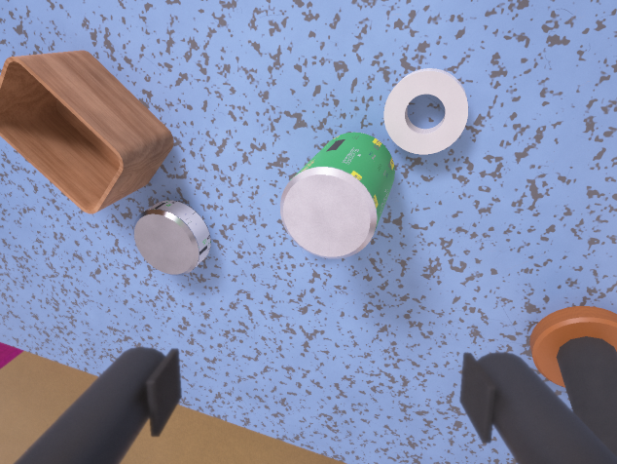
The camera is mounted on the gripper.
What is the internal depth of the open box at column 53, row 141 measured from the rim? ~76 millimetres.
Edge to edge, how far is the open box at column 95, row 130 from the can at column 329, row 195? ~162 millimetres.
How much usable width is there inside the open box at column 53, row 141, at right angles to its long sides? ~82 millimetres.
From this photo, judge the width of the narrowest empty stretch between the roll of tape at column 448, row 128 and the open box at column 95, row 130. ~227 millimetres.
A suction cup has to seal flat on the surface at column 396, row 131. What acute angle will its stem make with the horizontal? ~90 degrees.
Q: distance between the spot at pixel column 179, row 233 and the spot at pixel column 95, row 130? ~133 millimetres.
